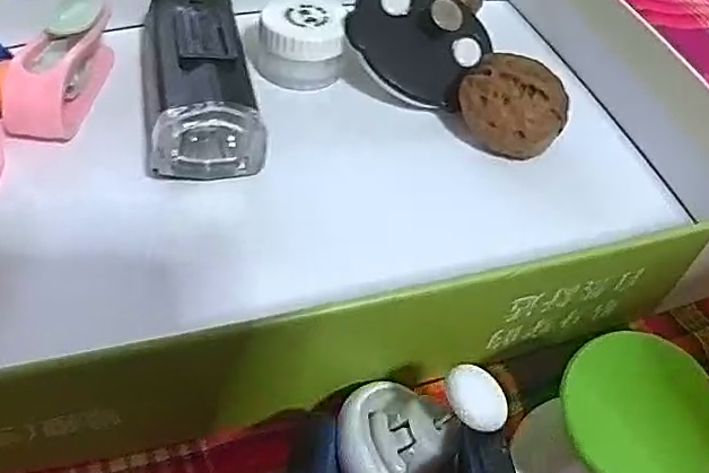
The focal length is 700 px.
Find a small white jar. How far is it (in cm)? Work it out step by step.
Pixel: (298, 31)
Endpoints: (257, 42), (344, 42)
Apparent size = 344 - 257 = 87 px
Real size ≈ 2.5 cm
Depth = focal length · real size / apparent size = 700 · 2.5 / 87 = 20.1 cm
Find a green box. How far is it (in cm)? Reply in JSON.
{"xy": [123, 311], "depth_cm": 14.1}
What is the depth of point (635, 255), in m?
0.131
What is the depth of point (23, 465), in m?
0.109
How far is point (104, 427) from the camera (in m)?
0.109
